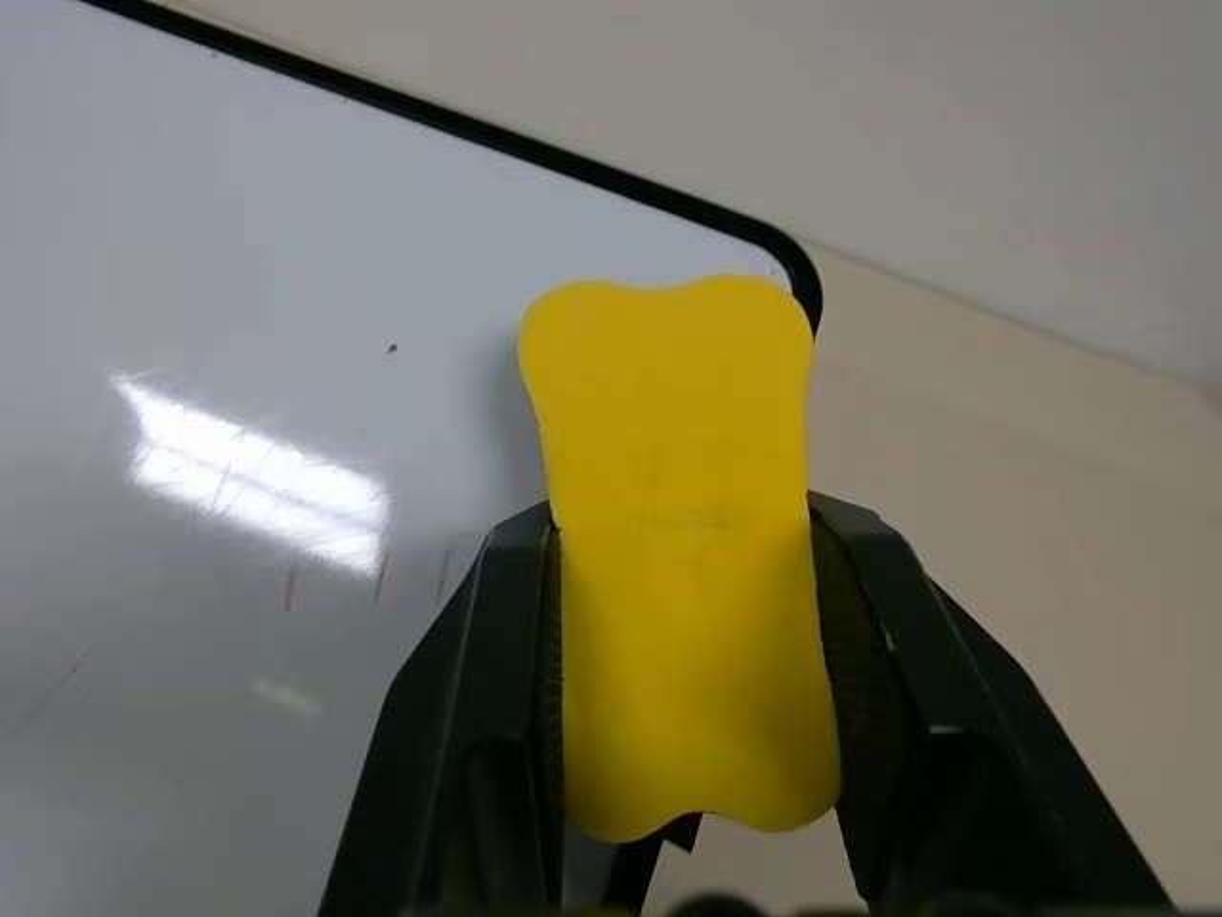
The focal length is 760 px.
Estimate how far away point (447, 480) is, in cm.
11.2
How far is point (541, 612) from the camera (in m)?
0.074
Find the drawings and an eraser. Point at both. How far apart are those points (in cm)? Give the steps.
Drawings: pixel (380, 577), depth ~ 10.7 cm
Eraser: pixel (682, 575), depth ~ 8.8 cm
Difference in the image plane ~ 4.1 cm
Depth difference = 10.7 - 8.8 = 1.9 cm
Straight-line distance = sqrt(difference in the image plane**2 + depth difference**2) = sqrt(4.1**2 + 1.9**2) = 4.5 cm
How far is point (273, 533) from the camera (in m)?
0.106
